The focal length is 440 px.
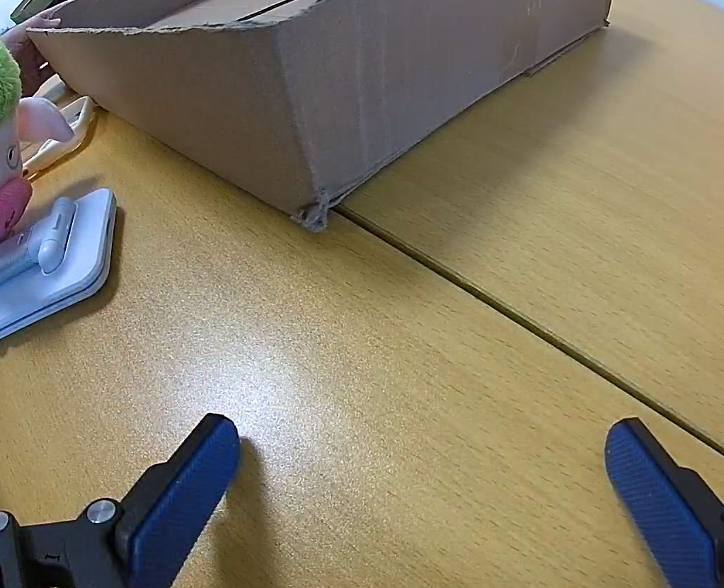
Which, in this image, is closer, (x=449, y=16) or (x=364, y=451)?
(x=364, y=451)

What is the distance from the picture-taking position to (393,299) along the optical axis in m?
0.139

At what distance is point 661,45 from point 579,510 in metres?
0.384

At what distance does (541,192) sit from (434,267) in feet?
0.195

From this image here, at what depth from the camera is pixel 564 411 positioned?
0.110m

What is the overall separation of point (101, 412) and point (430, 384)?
11.1cm

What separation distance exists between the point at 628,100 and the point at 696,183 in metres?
0.079

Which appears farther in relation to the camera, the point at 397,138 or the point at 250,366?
the point at 397,138

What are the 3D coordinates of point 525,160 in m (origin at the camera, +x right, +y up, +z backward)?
(0.071, 0.059, -0.175)

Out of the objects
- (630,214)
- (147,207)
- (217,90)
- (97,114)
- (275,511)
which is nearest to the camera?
(275,511)

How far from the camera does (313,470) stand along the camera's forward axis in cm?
11.0

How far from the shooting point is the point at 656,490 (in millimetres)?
70

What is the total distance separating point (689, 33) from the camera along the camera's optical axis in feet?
0.988

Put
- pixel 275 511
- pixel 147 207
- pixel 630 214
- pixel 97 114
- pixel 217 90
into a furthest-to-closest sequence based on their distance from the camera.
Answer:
1. pixel 97 114
2. pixel 147 207
3. pixel 630 214
4. pixel 217 90
5. pixel 275 511

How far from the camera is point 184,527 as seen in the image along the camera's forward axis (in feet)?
0.257

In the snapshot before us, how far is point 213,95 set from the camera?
13.3 centimetres

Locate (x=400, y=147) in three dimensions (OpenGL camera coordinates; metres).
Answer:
(0.015, 0.061, -0.174)

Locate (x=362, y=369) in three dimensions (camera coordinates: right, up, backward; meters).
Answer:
(0.000, -0.022, -0.126)

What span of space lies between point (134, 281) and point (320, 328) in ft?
0.273

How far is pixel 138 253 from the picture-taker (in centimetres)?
16.7

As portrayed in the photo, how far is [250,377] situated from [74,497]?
7.7cm

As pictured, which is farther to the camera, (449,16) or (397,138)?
(397,138)

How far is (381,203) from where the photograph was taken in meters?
0.166
